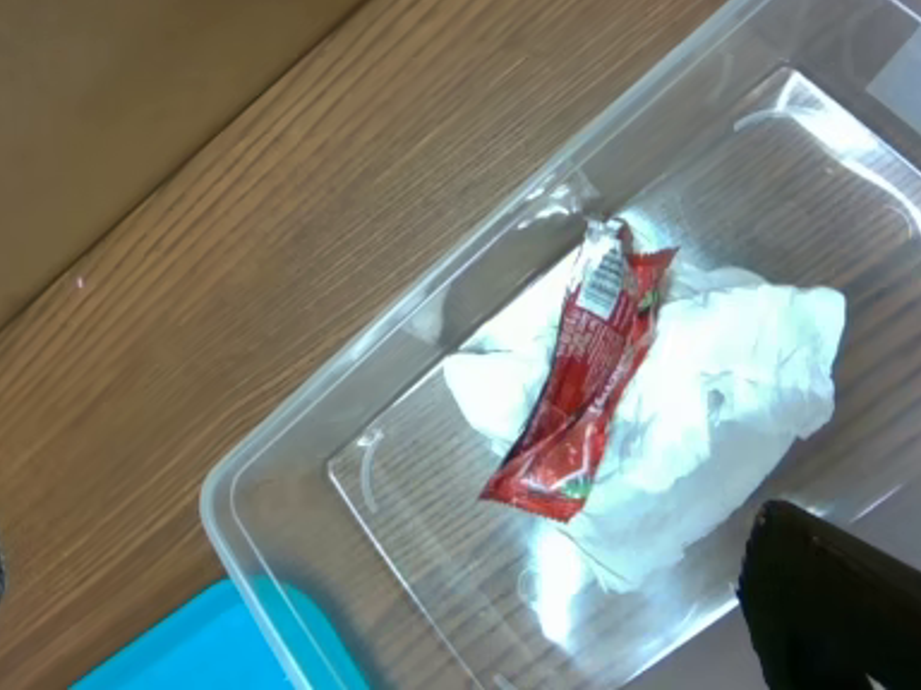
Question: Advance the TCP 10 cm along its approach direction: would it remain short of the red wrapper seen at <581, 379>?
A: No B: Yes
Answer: B

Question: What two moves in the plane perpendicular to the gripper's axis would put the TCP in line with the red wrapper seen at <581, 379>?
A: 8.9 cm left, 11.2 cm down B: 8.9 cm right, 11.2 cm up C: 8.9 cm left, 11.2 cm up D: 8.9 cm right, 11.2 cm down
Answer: D

